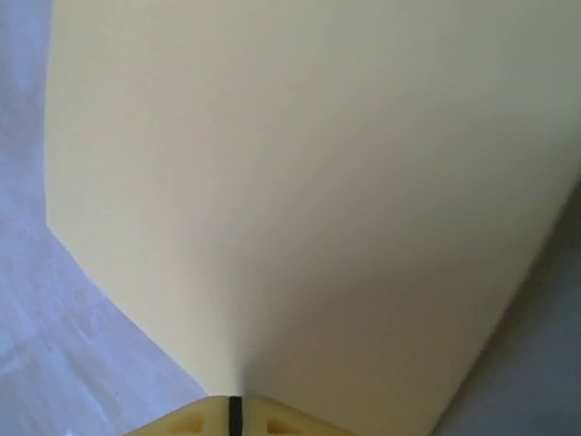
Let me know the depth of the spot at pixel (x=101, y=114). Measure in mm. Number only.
102

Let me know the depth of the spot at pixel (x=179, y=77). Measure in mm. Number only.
82

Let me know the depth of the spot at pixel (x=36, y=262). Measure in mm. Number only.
151

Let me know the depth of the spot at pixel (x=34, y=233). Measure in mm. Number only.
146

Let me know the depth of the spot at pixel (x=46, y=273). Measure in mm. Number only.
147

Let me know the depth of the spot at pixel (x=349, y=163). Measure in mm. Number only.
65

